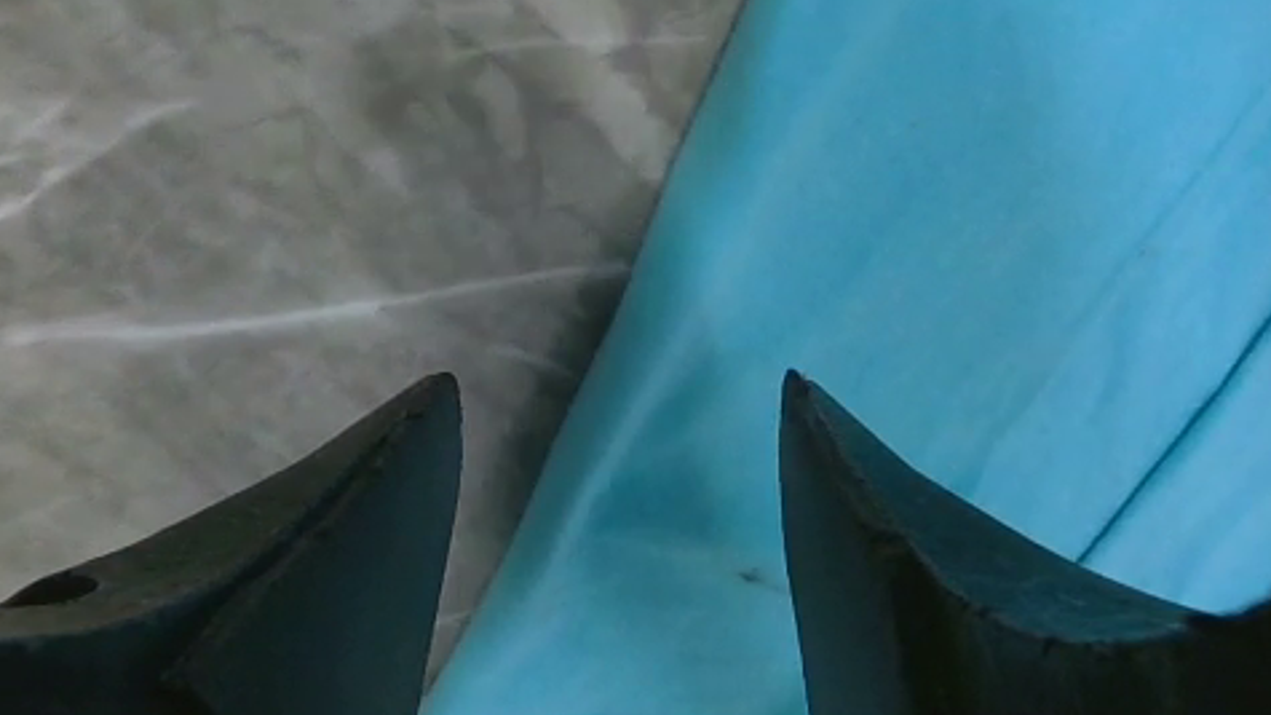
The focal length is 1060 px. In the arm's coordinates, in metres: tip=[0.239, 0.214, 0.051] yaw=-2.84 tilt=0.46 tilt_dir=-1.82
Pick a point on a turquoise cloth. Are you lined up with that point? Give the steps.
Turquoise cloth: pixel (1087, 156)
Going straight down, the gripper lands at: (566, 276)
Gap right in the picture ≈ 0.097 m
Gap up in the picture ≈ 0.015 m
Picture right, in the arm's axes = (cos(yaw), sin(yaw)) = (cos(-2.84), sin(-2.84)) = (-0.955, -0.297)
Picture up, in the arm's axes = (-sin(yaw), cos(yaw)) = (0.297, -0.955)
Move = gap right × picture right + gap up × picture up = 0.097 × (-0.955, -0.297) + 0.015 × (0.297, -0.955) = (-0.088, -0.043) m
Target = tip + move = (0.239, 0.214) + (-0.088, -0.043) = (0.151, 0.171) m
Distance to move = √((-0.088)² + (-0.043)²) = 0.098 m
Lined up (within 0.02 m)? 0.098 ≥ 0.02, so no
